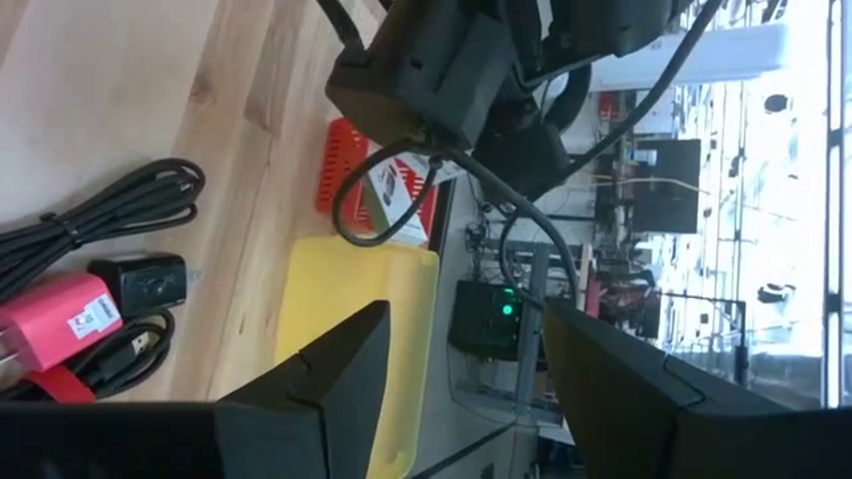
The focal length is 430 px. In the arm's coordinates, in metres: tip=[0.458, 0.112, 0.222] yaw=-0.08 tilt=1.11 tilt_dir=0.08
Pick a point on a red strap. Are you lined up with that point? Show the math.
Red strap: at (57, 379)
Going straight down, the gripper lands at: (43, 235)
Error right in the picture ≈ -0.007 m, ignoring height (the point only appears right of the landing spot because of the viewpoint)
Error up in the picture ≈ -0.072 m
Picture right, in the arm's axes = (cos(yaw), sin(yaw)) = (cos(-0.08), sin(-0.08)) = (0.997, -0.080)
Picture up, in the arm's axes = (-sin(yaw), cos(yaw)) = (0.080, 0.997)
Move = error right * picture right + error up * picture up = -0.007 * (0.997, -0.080) + (-0.072) * (0.080, 0.997) = (-0.013, -0.071) m
New position = tip + move = (0.458, 0.112) + (-0.013, -0.071) = (0.445, 0.041) m
Length of the move = sqrt((-0.013)^2 + (-0.071)^2) = 0.072 m
Lined up (within 0.02 m)? 0.072 >= 0.02, so no
